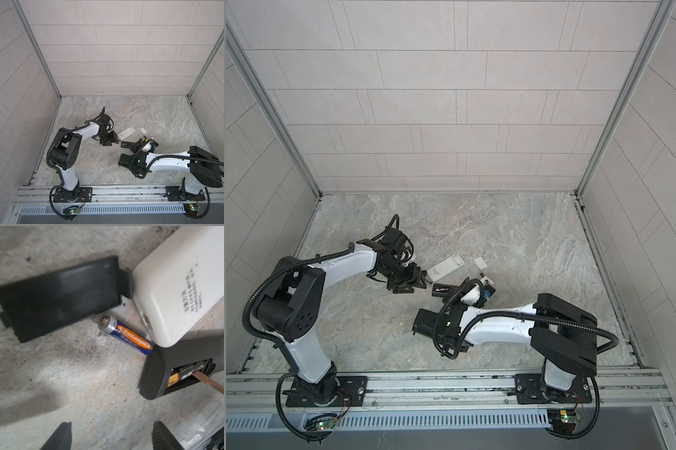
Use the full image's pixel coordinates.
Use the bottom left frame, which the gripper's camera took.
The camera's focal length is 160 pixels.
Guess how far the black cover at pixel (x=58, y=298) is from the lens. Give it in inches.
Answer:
Somewhere near 3 in.
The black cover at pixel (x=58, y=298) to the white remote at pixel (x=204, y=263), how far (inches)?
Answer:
Estimated: 3 in.
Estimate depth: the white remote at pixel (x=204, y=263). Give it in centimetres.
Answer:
The depth is 9 cm.
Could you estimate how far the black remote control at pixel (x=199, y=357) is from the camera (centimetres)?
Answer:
Looks like 14 cm.
